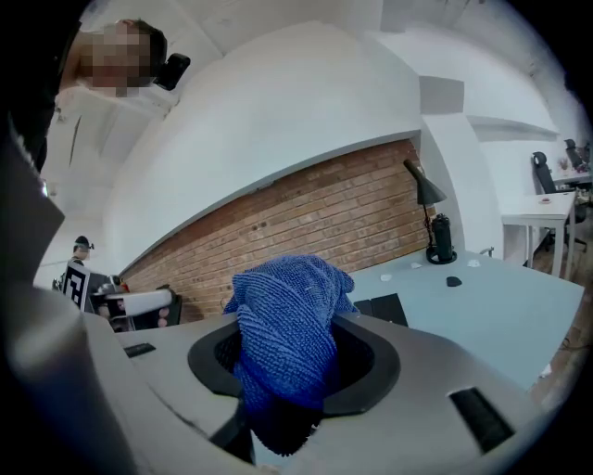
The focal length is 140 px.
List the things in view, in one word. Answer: Cloth, lamp, table, chair, wall, person
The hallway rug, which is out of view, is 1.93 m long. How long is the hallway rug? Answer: 1.93 m
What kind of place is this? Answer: An indoor office or workshop
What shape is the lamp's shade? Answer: The lamp's shade is shaped like a cone.
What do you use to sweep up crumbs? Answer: A broom and dustpan
Is the spot near (x=384, y=309) in front of point (x=275, y=166), as seen from the camera? Yes or no? Answer: yes
